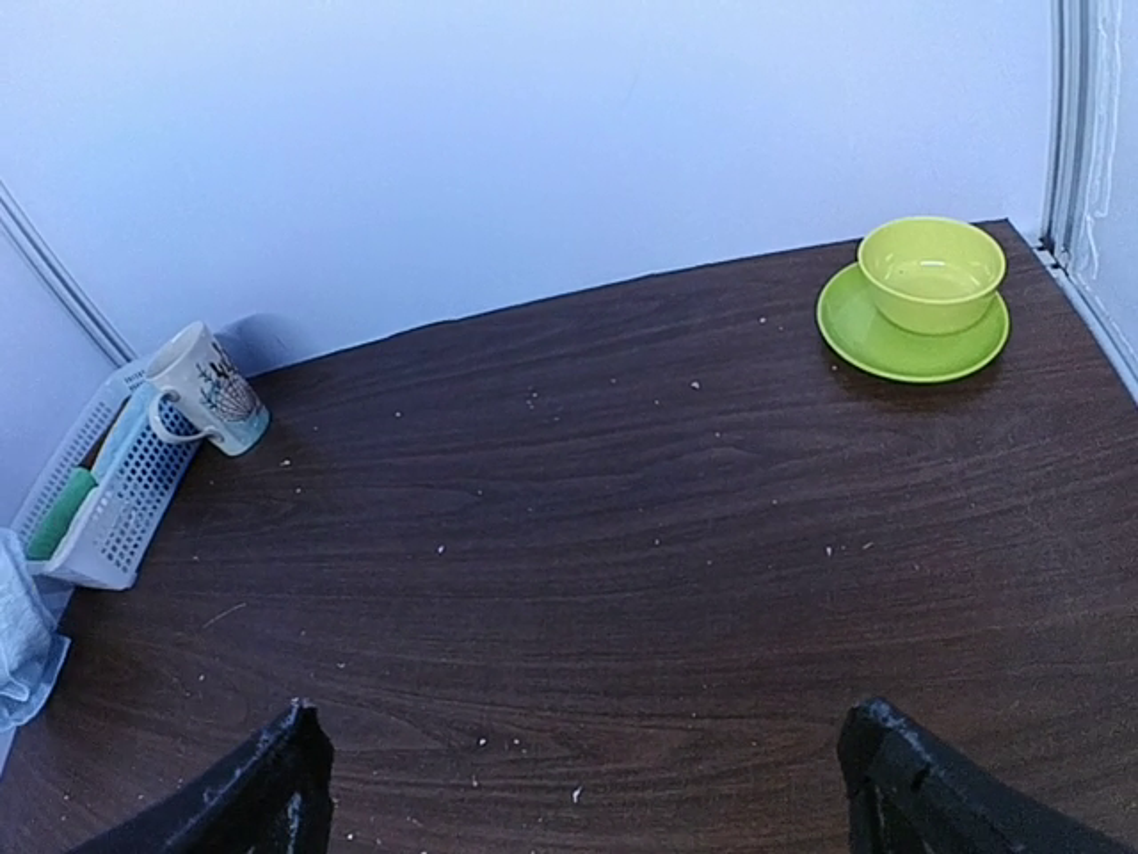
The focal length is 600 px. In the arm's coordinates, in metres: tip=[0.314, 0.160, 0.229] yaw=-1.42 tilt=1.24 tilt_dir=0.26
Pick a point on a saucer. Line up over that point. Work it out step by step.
Saucer: pixel (859, 333)
Going straight down, the gripper lands at: (737, 844)
Offset right in the image ~ 0.152 m
Offset up in the image ~ 0.318 m
Image right, in the arm's axes = (cos(yaw), sin(yaw)) = (cos(-1.42), sin(-1.42)) = (0.150, -0.989)
Image up, in the arm's axes = (-sin(yaw), cos(yaw)) = (0.989, 0.150)
Move = offset right * image right + offset up * image up = 0.152 * (0.150, -0.989) + 0.318 * (0.989, 0.150) = (0.337, -0.103) m
Target = tip + move = (0.314, 0.160) + (0.337, -0.103) = (0.651, 0.057) m
Distance to move = sqrt(0.337**2 + (-0.103)**2) = 0.352 m
Lined up already (within 0.02 m)? 0.352 >= 0.02, so no
